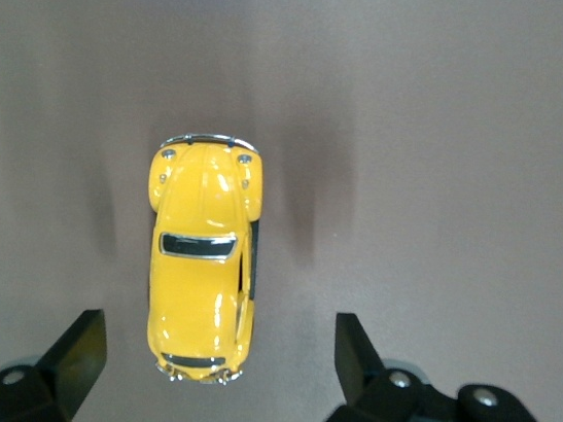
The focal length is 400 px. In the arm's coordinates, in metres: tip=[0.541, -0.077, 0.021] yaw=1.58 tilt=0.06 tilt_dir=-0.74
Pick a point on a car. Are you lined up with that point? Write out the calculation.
Car: pixel (202, 273)
Going straight down, the gripper lands at: (224, 321)
Error right in the picture: about -0.008 m
Error up in the picture: about 0.024 m
Picture right, in the arm's axes = (cos(yaw), sin(yaw)) = (cos(1.58), sin(1.58)) = (-0.009, 1.000)
Picture up, in the arm's axes = (-sin(yaw), cos(yaw)) = (-1.000, -0.009)
Move = error right * picture right + error up * picture up = -0.008 * (-0.009, 1.000) + 0.024 * (-1.000, -0.009) = (-0.024, -0.008) m
New position = tip + move = (0.541, -0.077) + (-0.024, -0.008) = (0.517, -0.085) m
Length of the move = sqrt((-0.024)^2 + (-0.008)^2) = 0.025 m
Lined up (within 0.02 m)? 0.025 >= 0.02, so no
